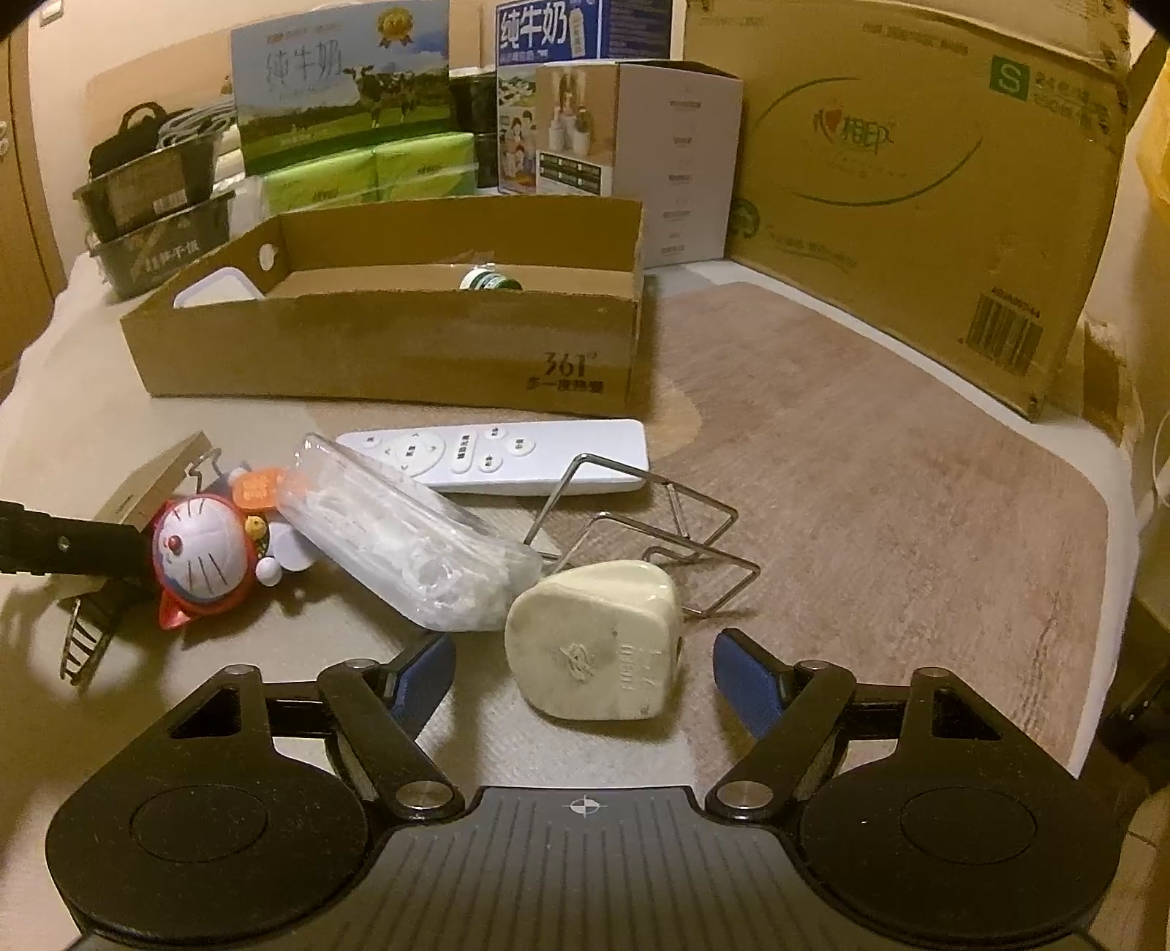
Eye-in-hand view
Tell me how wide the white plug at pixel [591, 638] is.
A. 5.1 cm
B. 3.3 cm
A.
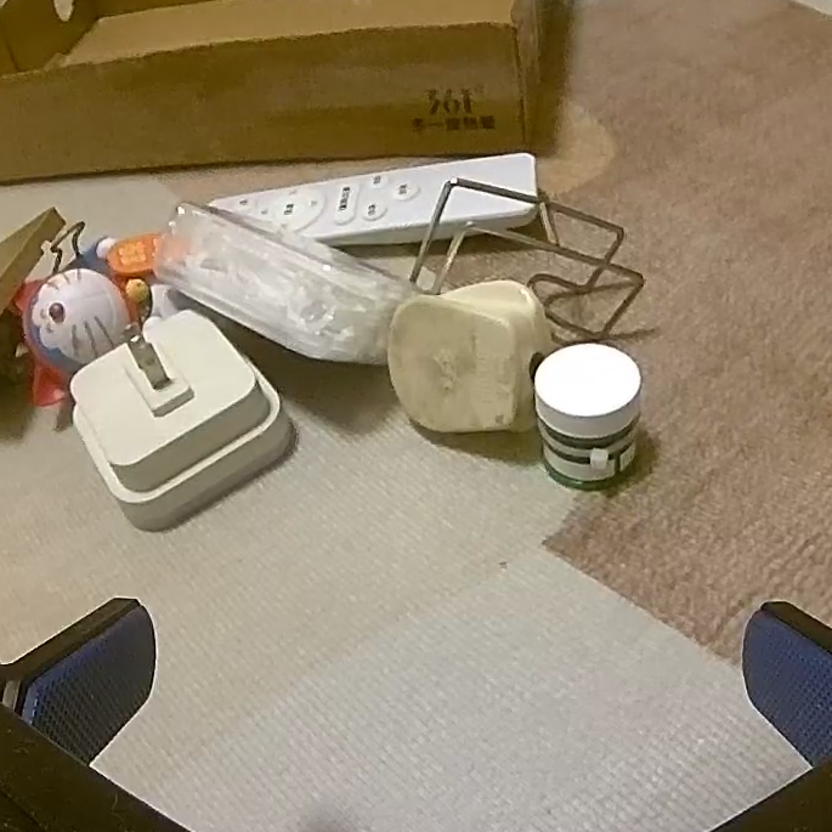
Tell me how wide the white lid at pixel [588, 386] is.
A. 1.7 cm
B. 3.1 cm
B.
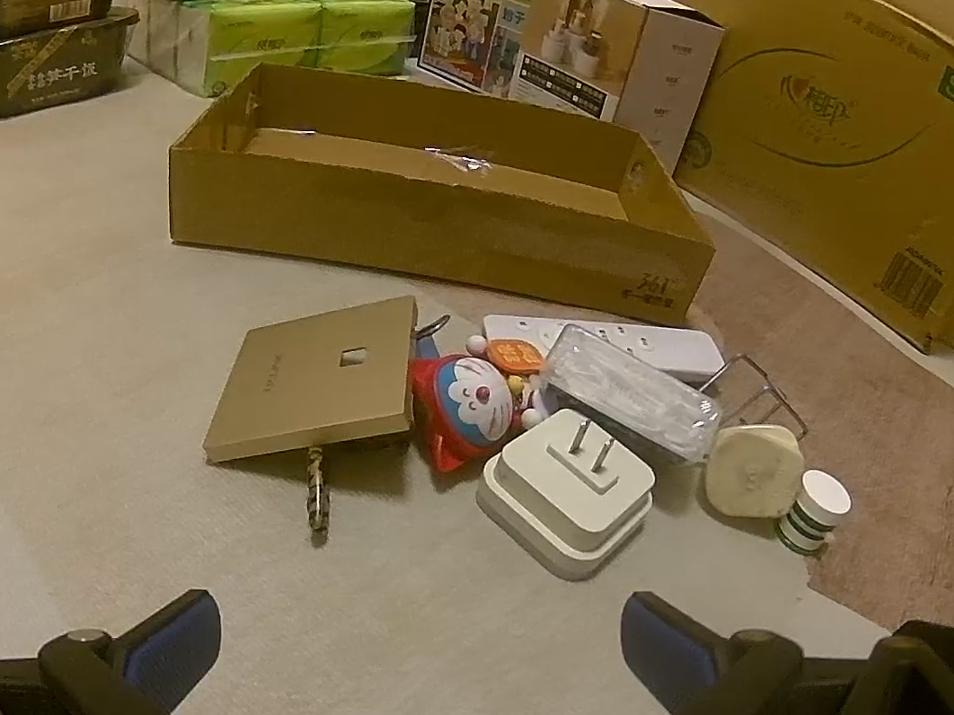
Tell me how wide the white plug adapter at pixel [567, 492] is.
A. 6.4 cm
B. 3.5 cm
A.
